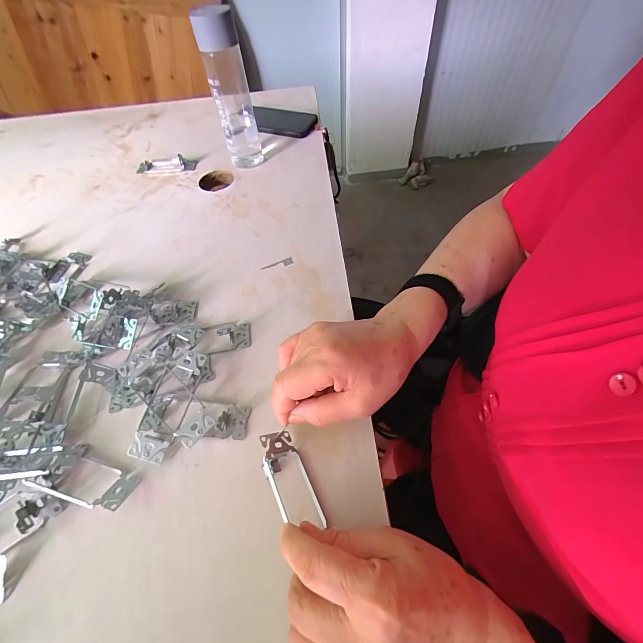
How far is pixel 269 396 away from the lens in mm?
334

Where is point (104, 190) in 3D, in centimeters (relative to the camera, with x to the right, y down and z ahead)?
(-36.6, -22.1, 55.3)

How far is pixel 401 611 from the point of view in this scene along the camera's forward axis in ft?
0.608

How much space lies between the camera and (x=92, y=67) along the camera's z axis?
1114mm

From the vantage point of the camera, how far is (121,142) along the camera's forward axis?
63.8cm

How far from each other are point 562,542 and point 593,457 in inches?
2.22

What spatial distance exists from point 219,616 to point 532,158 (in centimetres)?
198.6

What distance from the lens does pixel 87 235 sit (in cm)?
48.8

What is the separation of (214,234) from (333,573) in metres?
0.428

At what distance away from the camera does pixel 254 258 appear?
1.445 feet

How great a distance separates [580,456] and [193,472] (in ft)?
0.957

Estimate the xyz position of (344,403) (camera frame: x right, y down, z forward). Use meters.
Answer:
(0.018, 0.067, 0.266)

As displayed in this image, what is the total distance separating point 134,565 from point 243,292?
28.0 centimetres

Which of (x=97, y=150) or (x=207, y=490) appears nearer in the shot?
(x=207, y=490)

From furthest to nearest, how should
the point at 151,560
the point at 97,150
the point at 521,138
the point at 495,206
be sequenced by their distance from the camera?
the point at 521,138
the point at 97,150
the point at 495,206
the point at 151,560

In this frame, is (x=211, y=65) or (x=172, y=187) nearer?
(x=211, y=65)

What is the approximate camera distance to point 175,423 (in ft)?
1.069

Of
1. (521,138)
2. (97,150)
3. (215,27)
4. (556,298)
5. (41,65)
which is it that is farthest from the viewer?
(521,138)

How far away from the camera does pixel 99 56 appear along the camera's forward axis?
1094 mm

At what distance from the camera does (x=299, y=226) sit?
479mm

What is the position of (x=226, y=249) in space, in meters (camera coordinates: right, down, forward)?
(-0.133, -0.101, 0.459)

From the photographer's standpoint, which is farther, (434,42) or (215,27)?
(434,42)

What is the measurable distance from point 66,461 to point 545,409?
1.272 feet
